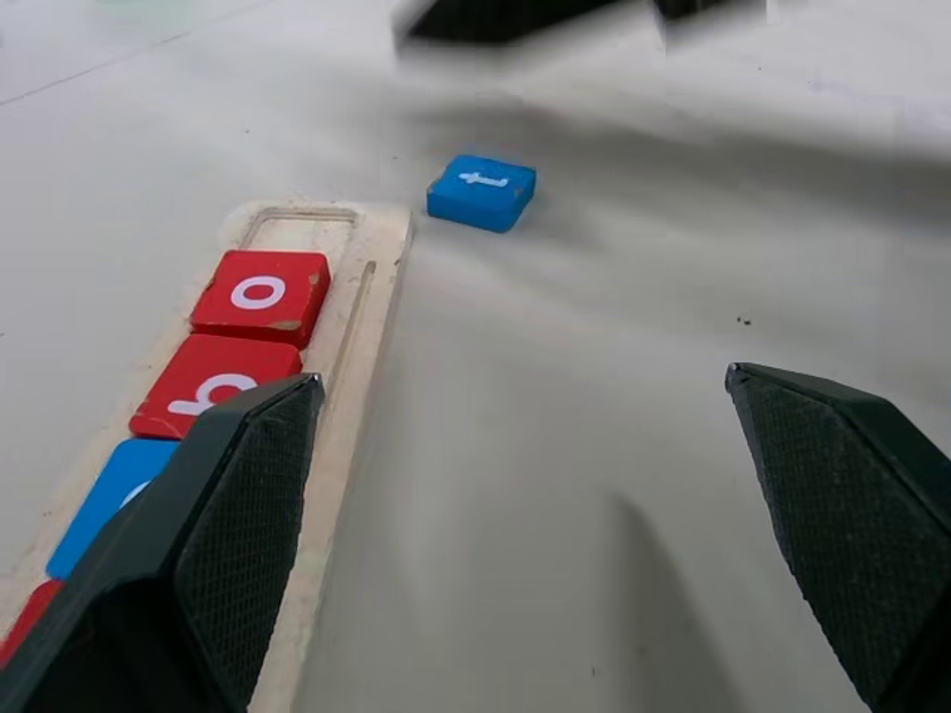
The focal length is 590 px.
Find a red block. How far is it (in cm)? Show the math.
Position in the image: (262, 296)
Edge pixels: (209, 285), (323, 302)
Span in pixels = √((323 − 209)² + (302 − 285)²) = 115 px
True span ≈ 3.3 cm
Depth = focal length × true span / span in pixels = 590 × 3.3 / 115 = 16.9 cm
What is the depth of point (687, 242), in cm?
19.5
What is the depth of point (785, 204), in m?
0.21
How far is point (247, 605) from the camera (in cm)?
7.0
